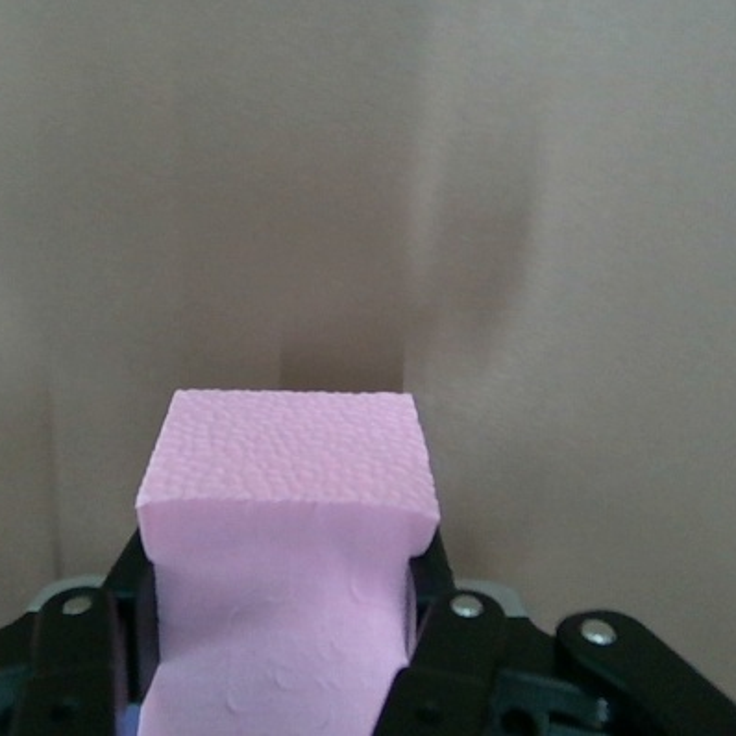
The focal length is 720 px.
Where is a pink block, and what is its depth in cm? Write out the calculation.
Pixel: (285, 505)
Edges: (154, 563), (407, 563)
Span in pixels = 407 - 154 = 253 px
Actual span: about 4.8 cm
Distance = focal length * actual span / span in pixels = 720 * 4.8 / 253 = 13.7 cm
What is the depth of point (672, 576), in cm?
20.2
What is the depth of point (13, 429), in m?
0.21
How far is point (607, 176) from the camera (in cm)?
18.1
